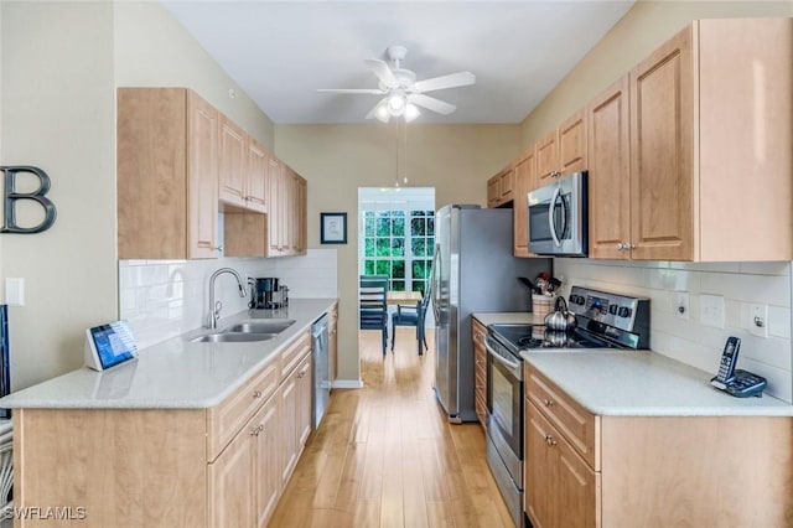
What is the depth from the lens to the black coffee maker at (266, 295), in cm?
387.3
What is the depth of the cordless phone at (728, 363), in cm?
149.6
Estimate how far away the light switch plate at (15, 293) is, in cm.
188.8
